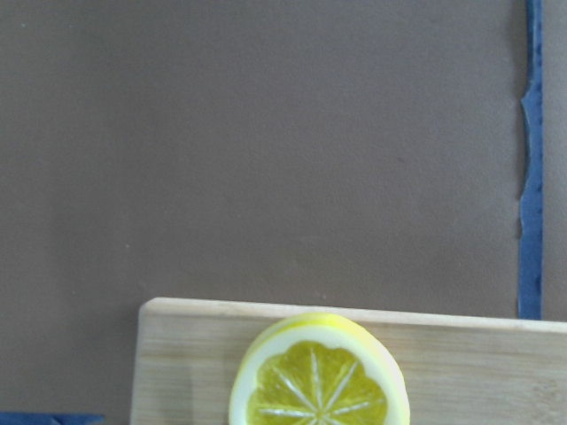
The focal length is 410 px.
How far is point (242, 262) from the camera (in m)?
0.17
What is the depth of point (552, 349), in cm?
15.5
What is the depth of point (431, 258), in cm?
17.4
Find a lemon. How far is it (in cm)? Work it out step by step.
Position in the image: (315, 369)
Endpoints: (239, 368), (399, 368)
Span in the image = 399 - 239 = 160 px
Actual span ~ 5.4 cm
Depth = focal length * actual span / span in the image = 410 * 5.4 / 160 = 13.8 cm
